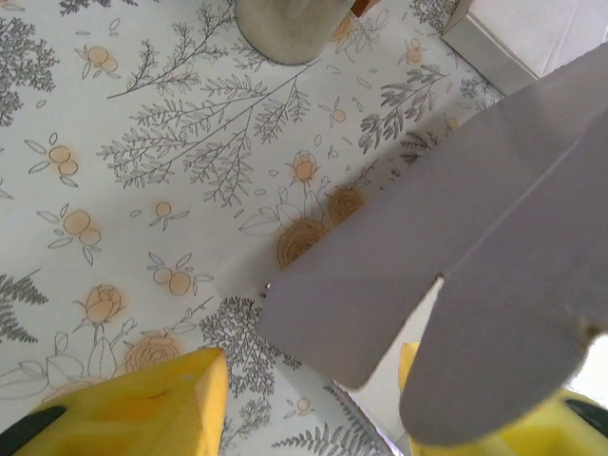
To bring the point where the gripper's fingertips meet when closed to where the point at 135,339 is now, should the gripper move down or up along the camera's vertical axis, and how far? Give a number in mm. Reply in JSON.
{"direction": "down", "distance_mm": 24}

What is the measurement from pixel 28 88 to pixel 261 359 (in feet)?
0.64

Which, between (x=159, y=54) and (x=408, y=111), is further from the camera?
(x=408, y=111)

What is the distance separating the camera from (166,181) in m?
0.21

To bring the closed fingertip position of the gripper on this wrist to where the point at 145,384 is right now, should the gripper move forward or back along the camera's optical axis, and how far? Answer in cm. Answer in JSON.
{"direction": "back", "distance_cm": 2.2}

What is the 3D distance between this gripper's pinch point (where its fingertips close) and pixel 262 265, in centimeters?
13.4

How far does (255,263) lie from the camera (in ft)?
0.73

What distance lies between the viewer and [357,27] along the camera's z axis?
0.27 meters

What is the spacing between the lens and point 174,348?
0.657 feet

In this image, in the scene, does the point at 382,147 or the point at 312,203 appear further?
the point at 382,147

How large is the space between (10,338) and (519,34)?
15.23 inches

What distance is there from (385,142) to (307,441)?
0.20 m

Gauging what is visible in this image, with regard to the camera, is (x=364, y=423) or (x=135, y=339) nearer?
(x=135, y=339)

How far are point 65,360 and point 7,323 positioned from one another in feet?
0.10

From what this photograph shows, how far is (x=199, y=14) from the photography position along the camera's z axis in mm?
231

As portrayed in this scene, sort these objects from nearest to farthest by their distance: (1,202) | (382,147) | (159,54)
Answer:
(1,202), (159,54), (382,147)

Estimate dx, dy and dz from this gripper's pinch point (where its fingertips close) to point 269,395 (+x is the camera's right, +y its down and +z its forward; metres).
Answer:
(-0.024, 0.063, 0.121)

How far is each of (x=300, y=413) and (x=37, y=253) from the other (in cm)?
16.8

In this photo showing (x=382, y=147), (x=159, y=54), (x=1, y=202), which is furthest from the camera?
(x=382, y=147)

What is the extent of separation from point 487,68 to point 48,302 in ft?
1.13

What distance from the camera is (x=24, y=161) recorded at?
0.615 feet

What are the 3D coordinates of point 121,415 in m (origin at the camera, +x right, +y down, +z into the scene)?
(-0.036, 0.037, 0.072)

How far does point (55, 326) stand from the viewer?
183 mm

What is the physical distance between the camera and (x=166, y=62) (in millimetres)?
220

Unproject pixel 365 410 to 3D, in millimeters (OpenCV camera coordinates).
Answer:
(37, 115, 233)

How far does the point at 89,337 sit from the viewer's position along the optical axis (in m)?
0.19

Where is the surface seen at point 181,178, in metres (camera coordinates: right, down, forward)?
(-0.073, -0.029, 0.214)
